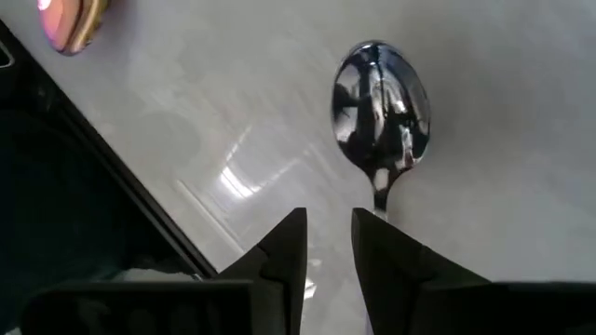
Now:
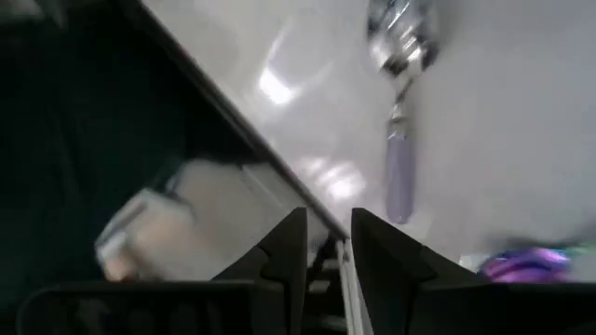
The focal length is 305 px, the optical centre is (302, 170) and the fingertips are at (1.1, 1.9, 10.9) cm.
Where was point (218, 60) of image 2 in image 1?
[170, 158]
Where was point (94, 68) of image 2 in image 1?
out of view
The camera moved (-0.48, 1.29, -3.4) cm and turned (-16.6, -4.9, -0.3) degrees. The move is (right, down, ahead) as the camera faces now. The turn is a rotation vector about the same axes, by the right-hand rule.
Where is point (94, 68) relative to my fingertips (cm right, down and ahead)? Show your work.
Match in image 1: out of view, so can't triangulate
Estimated depth: about 25.7 cm
Right of the camera: about -17.8 cm
Down from the camera: about -8.8 cm
Offset = (right, down, depth) - fingertips = (-17.8, -8.8, 25.7) - (1.1, 1.9, 10.9) = (-18.9, -10.7, 14.8) cm
Between the fingers? no
